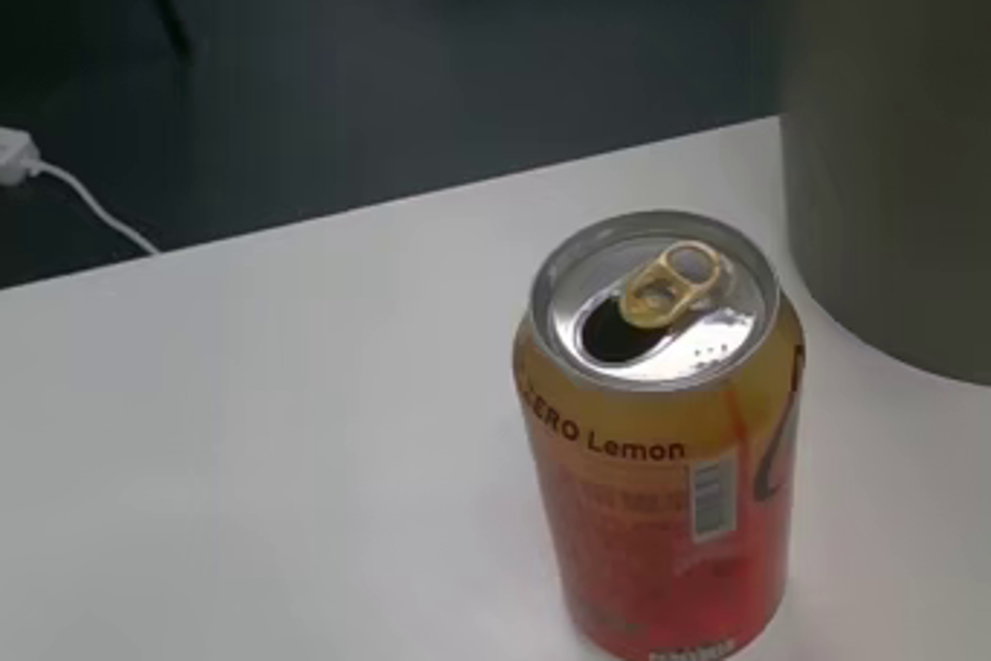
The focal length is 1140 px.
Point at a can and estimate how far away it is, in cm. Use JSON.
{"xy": [659, 395], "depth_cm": 23.1}
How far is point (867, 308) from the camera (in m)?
0.386
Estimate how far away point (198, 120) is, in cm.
162.6
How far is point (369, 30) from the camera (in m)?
1.733
